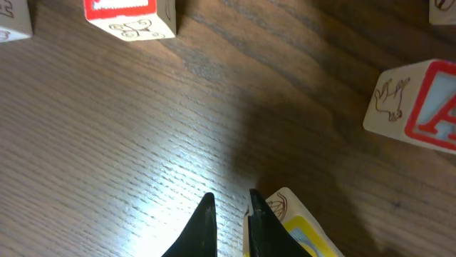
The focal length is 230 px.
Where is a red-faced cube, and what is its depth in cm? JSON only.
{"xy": [410, 115], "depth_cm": 8.3}
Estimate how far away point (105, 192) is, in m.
0.13
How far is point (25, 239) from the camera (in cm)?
13.5
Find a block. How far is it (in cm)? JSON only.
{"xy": [137, 20], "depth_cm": 9.0}
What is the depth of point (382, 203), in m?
0.12
